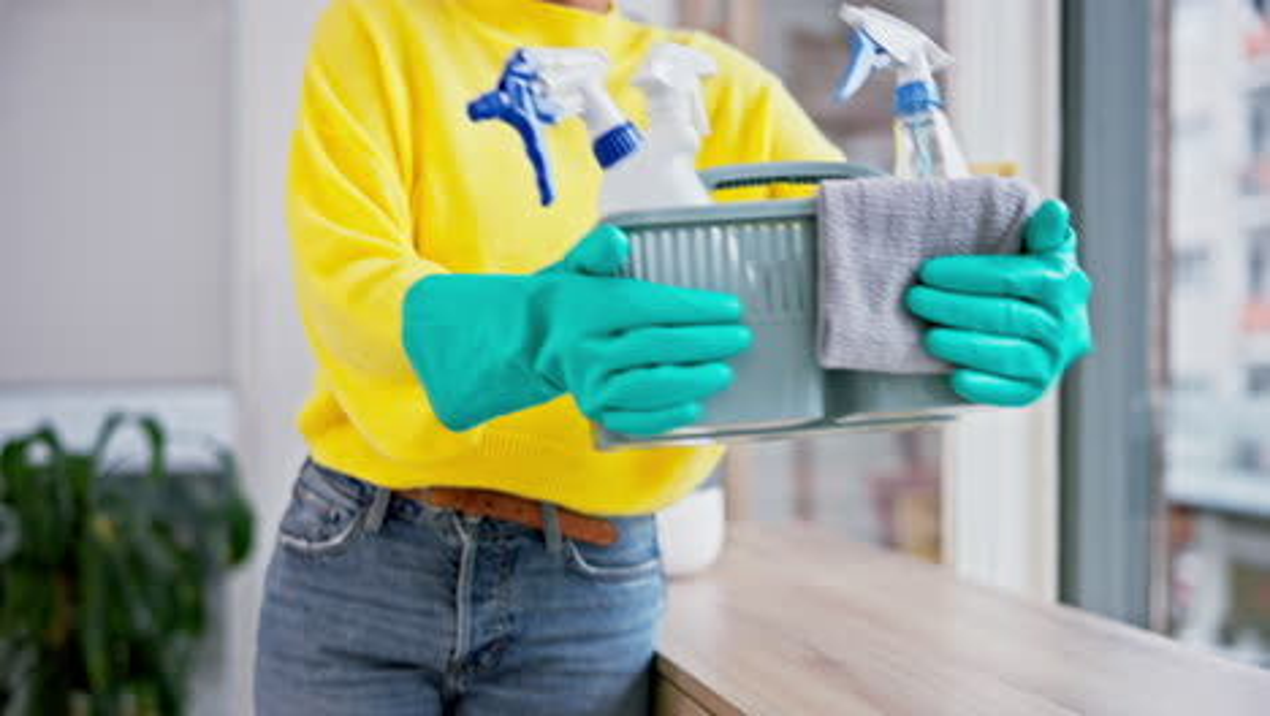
depth to pixel (587, 264): 103.0 centimeters
range to the gray microfiber cloth: 106.7 centimeters
the blue spray nozzle @ (522, 115) observed depth: 104.9 centimeters
the plastic basket @ (772, 313) camera distance: 106.5 centimeters
the green rubber glove @ (571, 343) depth (from camera): 103.8 centimeters
farther from lens, pixel (405, 324) or pixel (487, 603): pixel (487, 603)
pixel (557, 291) z-depth: 105.6 centimeters
straight-line distance the green rubber glove @ (571, 343) to pixel (487, 603): 37.7 centimeters
